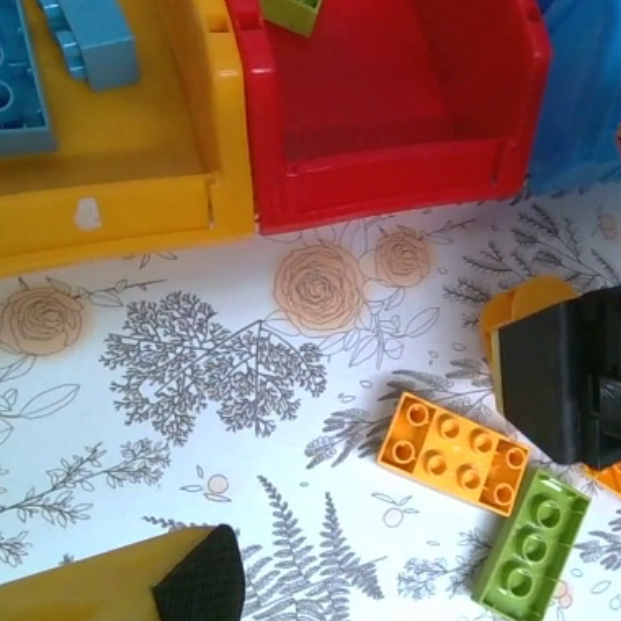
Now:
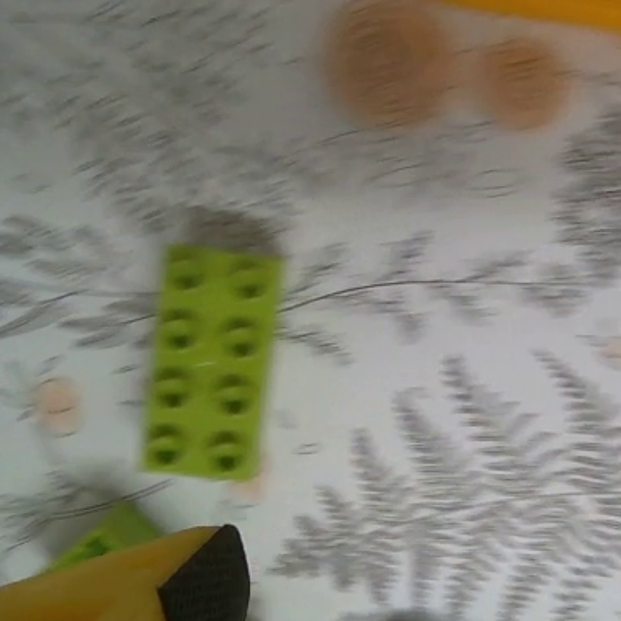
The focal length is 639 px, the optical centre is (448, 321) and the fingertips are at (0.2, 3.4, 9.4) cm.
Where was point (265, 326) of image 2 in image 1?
out of view
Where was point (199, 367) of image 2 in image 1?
out of view
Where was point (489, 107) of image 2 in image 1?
[20, 345]
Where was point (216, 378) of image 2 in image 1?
out of view
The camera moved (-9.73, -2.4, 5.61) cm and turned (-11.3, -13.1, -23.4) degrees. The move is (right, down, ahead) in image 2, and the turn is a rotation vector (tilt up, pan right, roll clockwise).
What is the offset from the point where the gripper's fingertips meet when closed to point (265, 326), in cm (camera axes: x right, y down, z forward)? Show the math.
In image 1: out of view, so can't triangulate
Depth ≈ 17.5 cm
Right of the camera = (x - centre x) · depth / focal length = (265 - 448) · 17.5 / 639 = -5.0 cm
Down from the camera = (y - centre y) · depth / focal length = (326 - 321) · 17.5 / 639 = 0.1 cm
Offset = (right, down, depth) - fingertips = (-5.0, 0.1, 17.5) - (0.2, 3.4, 9.4) = (-5.2, -3.3, 8.1) cm
Would closing now pinch that exact spot? no
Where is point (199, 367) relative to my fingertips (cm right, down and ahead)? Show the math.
In image 1: out of view, so can't triangulate
Depth ≈ 17.2 cm
Right of the camera = (x - centre x) · depth / focal length = (199 - 448) · 17.2 / 639 = -6.7 cm
Down from the camera = (y - centre y) · depth / focal length = (367 - 321) · 17.2 / 639 = 1.2 cm
Offset = (right, down, depth) - fingertips = (-6.7, 1.2, 17.2) - (0.2, 3.4, 9.4) = (-6.9, -2.2, 7.8) cm
Would closing now pinch that exact spot? no
